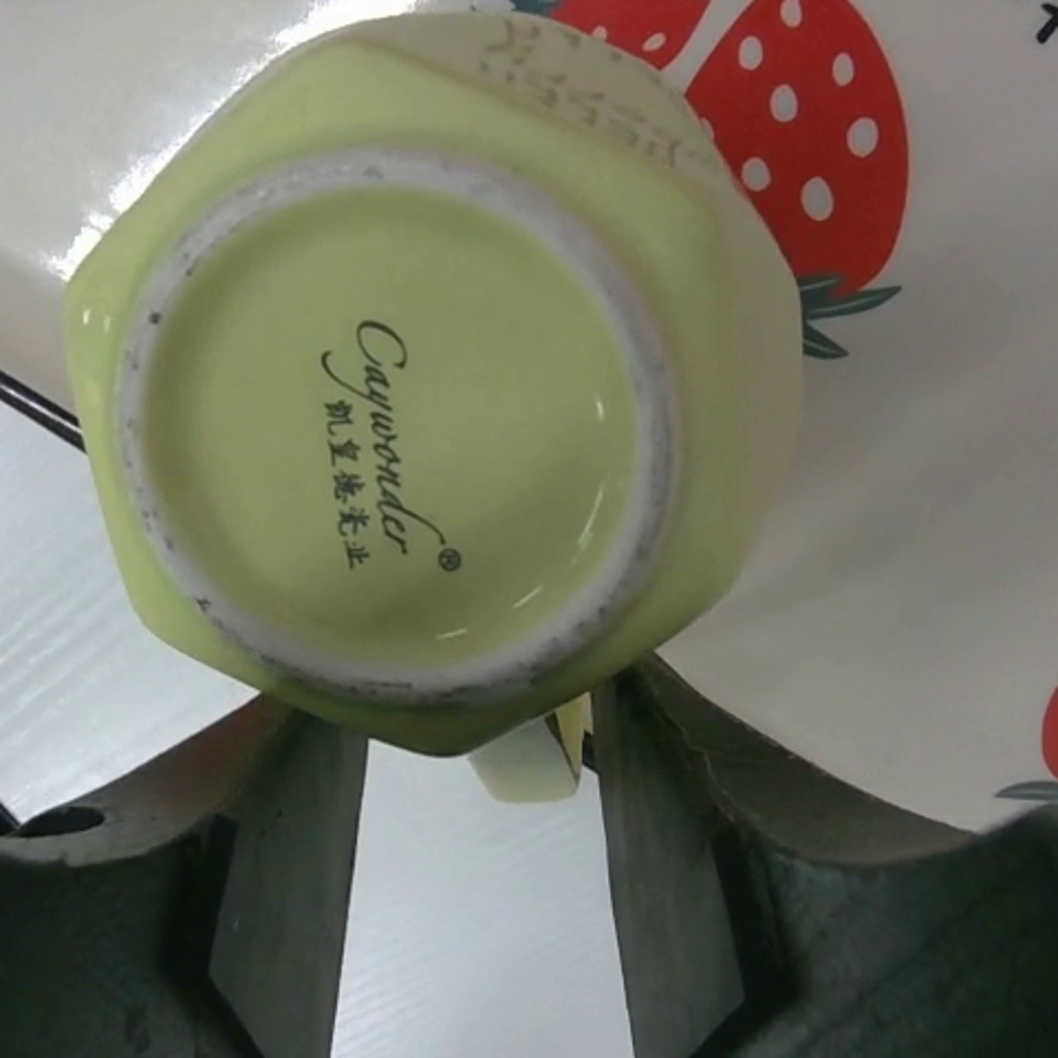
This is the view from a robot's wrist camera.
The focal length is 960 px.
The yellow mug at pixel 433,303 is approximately 2.6 in in width.
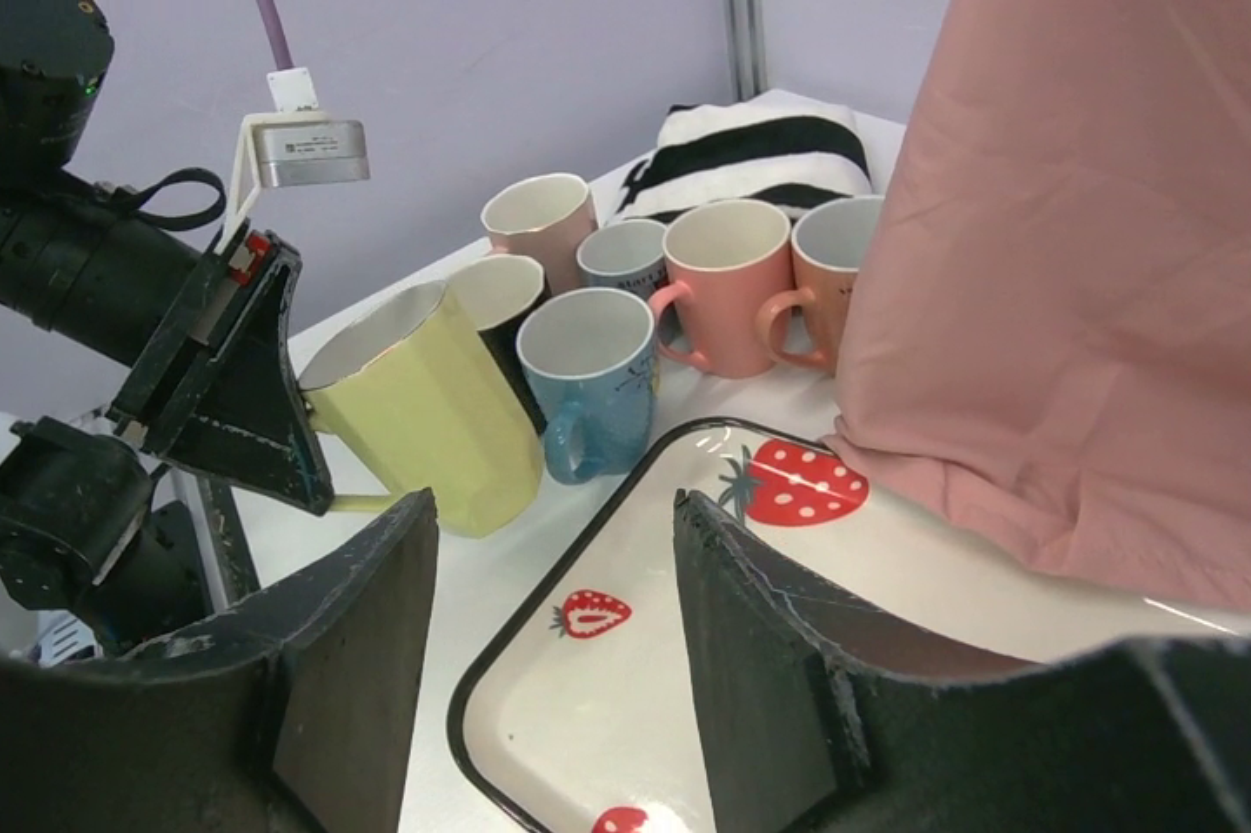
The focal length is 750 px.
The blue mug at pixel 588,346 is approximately 2.8 in in width.
